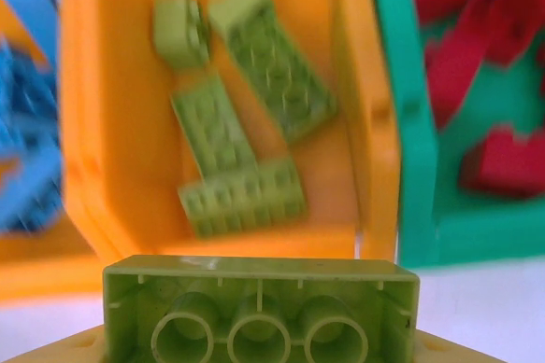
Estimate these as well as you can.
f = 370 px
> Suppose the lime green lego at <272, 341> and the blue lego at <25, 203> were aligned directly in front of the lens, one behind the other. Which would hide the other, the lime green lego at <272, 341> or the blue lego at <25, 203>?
the lime green lego
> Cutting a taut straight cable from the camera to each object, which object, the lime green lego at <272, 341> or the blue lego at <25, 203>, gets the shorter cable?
the lime green lego
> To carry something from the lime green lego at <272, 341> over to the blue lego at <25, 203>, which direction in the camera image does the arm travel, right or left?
left
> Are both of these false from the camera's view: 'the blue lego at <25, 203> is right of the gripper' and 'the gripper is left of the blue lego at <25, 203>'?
yes
